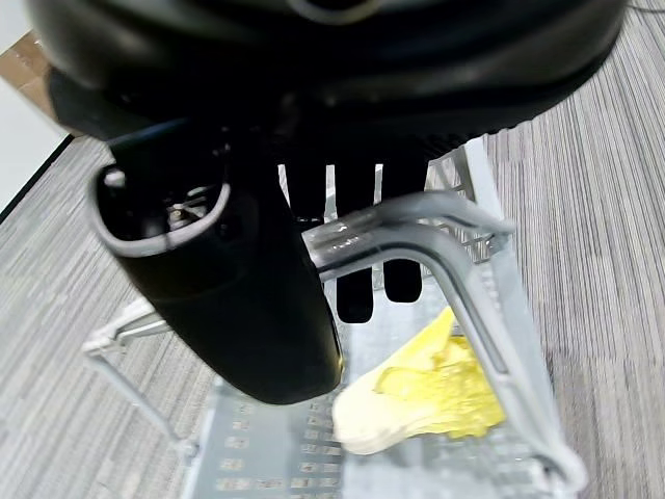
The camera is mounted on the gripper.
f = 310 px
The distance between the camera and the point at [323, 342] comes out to 0.073 m.
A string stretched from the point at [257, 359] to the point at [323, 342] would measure 0.016 m.
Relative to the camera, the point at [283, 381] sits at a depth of 0.072 m.
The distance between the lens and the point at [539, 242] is 0.675 m.
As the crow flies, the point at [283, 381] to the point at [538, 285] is 0.701 m.
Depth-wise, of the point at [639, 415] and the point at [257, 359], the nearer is the point at [257, 359].
